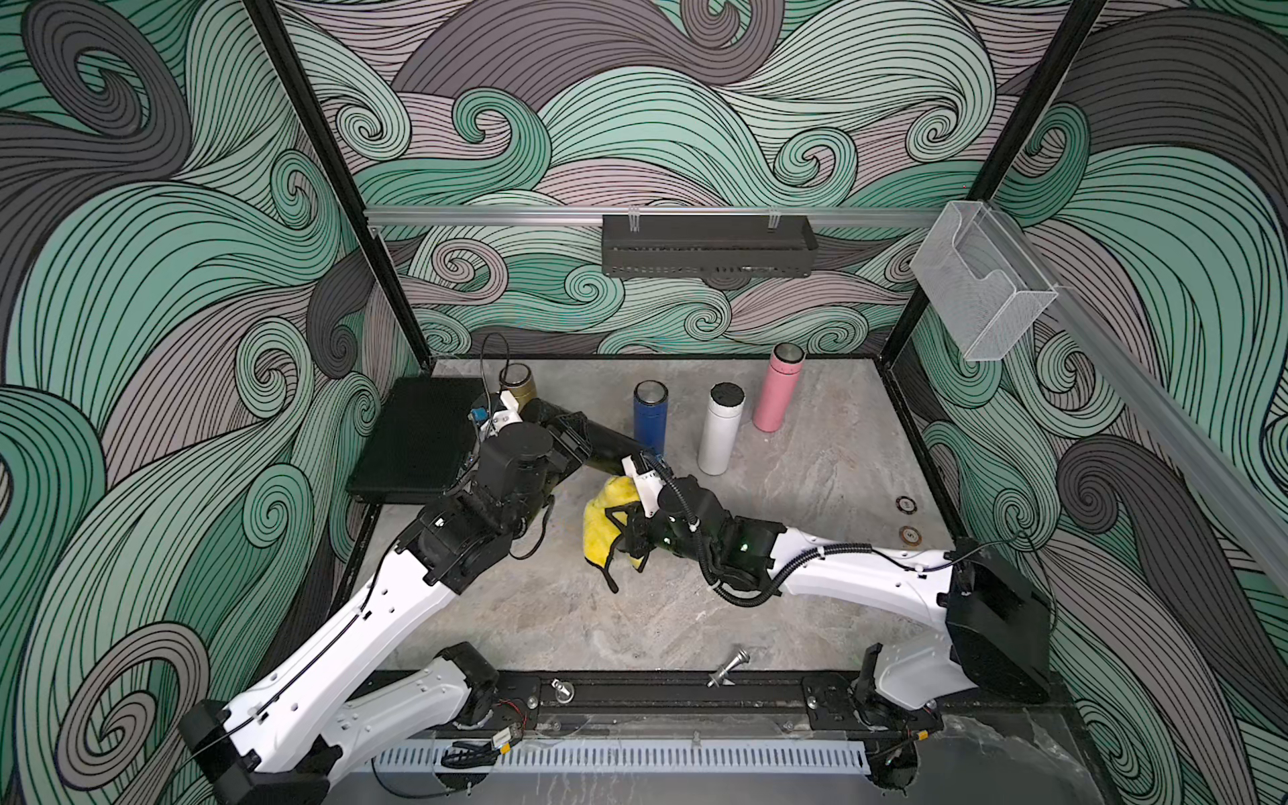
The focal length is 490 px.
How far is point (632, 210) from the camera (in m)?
0.956
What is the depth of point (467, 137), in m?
0.871
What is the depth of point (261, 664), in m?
0.734
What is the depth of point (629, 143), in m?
0.891
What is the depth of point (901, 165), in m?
0.916
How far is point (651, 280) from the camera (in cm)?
110.9
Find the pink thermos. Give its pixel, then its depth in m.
(777, 390), 0.997 m
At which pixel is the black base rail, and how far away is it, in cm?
(530, 704), 74.3 cm
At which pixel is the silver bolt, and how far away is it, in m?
(742, 657), 0.771 m
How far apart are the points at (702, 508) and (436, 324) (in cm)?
90.6
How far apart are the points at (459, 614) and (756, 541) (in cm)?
55.4
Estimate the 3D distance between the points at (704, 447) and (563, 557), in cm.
33.9
